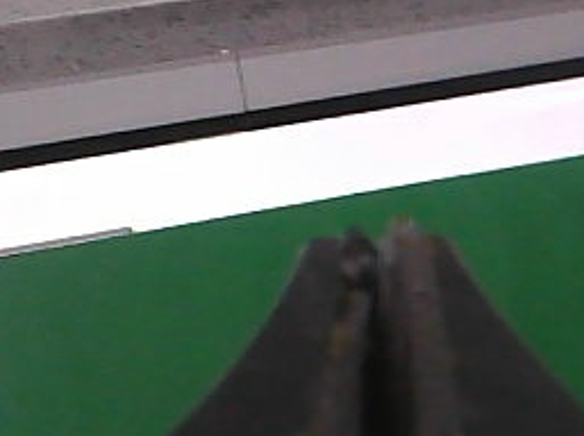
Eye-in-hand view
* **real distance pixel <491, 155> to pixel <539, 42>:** 4 inches.
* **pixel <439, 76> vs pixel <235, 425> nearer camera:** Pixel <235, 425>.
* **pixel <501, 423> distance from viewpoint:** 3 inches.
